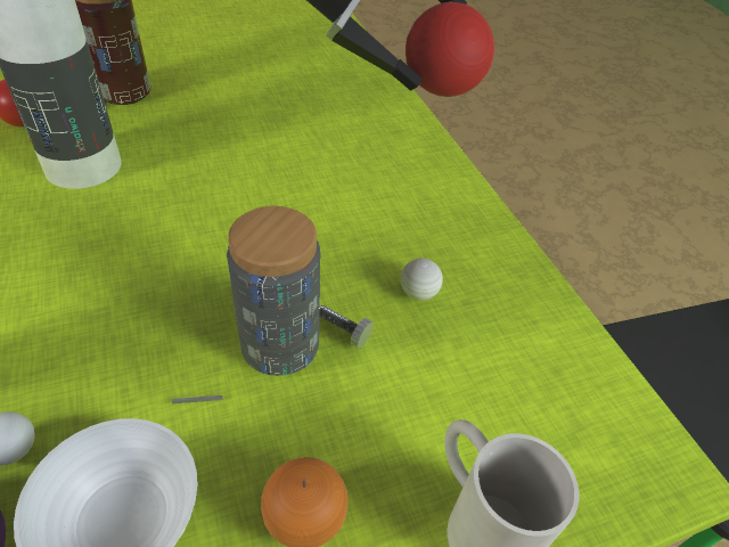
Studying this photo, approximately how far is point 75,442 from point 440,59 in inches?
16.07

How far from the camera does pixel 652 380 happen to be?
1.117 m

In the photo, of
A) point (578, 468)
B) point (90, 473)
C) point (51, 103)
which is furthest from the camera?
point (51, 103)

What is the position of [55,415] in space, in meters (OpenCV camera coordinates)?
(-0.259, 0.119, 0.486)

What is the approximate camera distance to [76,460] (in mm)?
435

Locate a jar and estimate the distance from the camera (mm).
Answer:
[276, 288], 435 mm

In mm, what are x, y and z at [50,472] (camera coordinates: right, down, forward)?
(-226, 143, 419)

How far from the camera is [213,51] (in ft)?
3.049

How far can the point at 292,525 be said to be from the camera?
1.284 feet

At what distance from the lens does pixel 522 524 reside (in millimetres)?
446

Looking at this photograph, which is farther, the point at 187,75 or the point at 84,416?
the point at 187,75

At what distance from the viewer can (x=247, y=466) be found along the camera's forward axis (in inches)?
18.38

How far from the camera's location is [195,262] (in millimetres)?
615

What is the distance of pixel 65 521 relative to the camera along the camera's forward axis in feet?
1.377

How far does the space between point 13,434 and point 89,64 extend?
388mm

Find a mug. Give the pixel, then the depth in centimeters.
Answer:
(510,490), 44.4 centimeters

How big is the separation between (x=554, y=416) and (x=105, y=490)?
0.375m

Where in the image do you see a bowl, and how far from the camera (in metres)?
(109, 489), 0.443 metres

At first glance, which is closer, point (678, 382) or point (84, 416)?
point (84, 416)

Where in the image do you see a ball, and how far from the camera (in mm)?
(422, 279), 569 mm

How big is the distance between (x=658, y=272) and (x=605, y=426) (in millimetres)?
1675
